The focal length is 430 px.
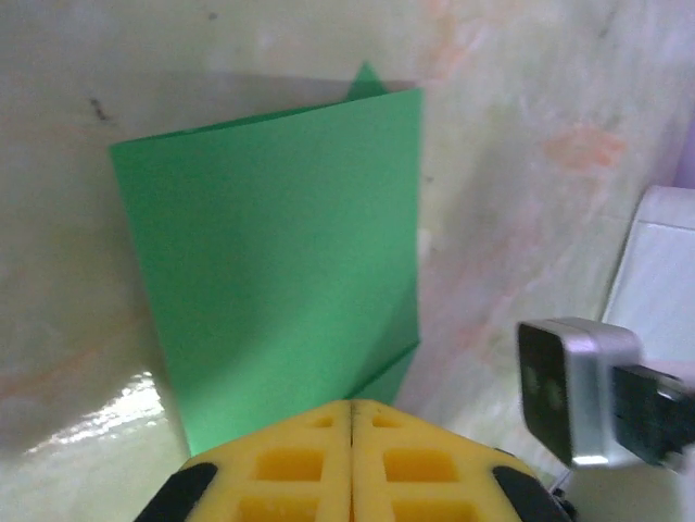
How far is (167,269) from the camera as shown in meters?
0.091

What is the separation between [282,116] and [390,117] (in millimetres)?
41

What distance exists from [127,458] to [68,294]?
0.140 feet

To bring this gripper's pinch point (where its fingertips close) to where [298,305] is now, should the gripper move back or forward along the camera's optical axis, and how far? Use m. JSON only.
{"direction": "forward", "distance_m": 0.026}

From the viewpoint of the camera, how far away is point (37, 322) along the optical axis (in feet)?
0.255

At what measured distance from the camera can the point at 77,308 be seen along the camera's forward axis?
0.082 m

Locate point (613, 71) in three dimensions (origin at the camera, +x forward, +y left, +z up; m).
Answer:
(0.266, -0.167, 0.119)

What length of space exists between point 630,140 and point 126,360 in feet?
1.259

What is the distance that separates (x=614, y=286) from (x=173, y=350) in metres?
0.428

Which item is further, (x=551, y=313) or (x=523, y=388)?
(x=551, y=313)

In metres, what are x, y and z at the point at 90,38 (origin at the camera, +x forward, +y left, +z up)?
(0.073, 0.044, 0.038)

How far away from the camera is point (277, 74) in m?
0.100

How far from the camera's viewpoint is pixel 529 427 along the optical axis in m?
0.155

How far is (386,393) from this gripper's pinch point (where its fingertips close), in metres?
0.076

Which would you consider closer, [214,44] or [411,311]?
[214,44]

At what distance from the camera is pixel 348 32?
112mm

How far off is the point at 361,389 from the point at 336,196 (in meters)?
0.073

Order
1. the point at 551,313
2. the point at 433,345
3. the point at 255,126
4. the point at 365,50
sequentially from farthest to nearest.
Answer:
1. the point at 551,313
2. the point at 433,345
3. the point at 365,50
4. the point at 255,126

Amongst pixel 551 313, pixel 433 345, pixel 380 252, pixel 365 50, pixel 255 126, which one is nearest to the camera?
pixel 255 126

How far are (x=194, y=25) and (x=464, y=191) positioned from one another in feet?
0.394

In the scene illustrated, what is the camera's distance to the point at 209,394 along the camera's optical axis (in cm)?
10.6

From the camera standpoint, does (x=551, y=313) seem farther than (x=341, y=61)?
Yes

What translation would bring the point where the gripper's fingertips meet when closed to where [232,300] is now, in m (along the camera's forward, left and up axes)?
(0.009, 0.029, 0.020)

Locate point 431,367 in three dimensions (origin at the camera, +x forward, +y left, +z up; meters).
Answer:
(0.191, -0.038, -0.047)

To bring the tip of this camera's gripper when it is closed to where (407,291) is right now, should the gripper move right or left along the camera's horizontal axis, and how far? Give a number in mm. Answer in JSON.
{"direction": "right", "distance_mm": 22}

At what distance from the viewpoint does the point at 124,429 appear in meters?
0.095

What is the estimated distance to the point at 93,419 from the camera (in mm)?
89
